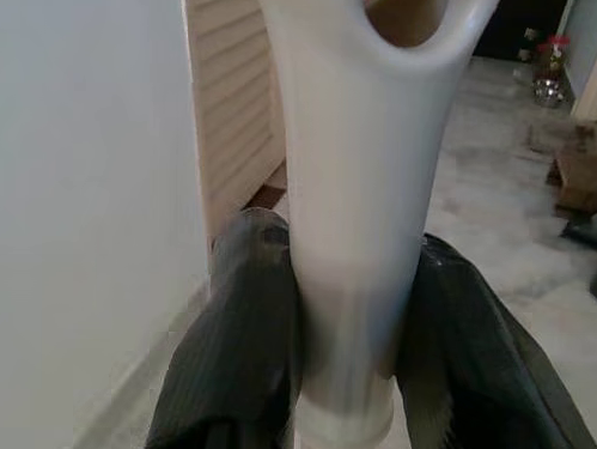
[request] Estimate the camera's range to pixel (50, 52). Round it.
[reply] About 53 centimetres from the camera.
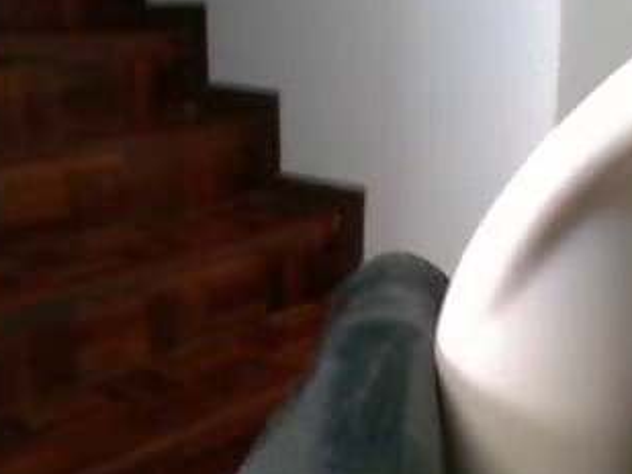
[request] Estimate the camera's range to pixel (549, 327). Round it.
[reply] About 6 centimetres from the camera.
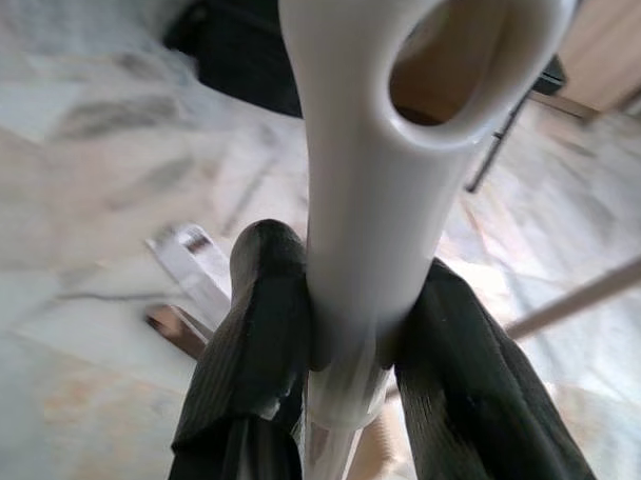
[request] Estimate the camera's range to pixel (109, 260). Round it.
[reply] About 81 centimetres from the camera.
